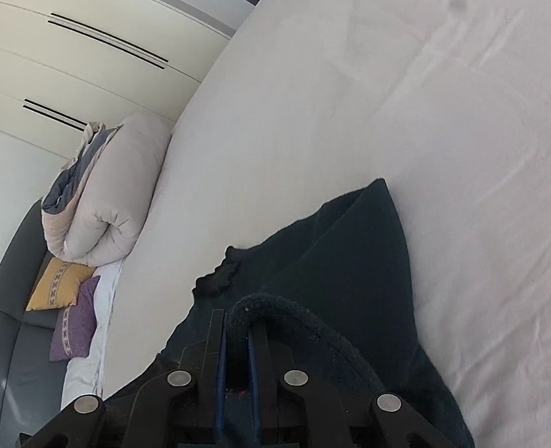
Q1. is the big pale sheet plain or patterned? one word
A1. Plain

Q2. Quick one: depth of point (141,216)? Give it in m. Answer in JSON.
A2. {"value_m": 1.36}

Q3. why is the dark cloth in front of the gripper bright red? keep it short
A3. It isn't red, it's dark navy

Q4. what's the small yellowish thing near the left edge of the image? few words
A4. a cushion

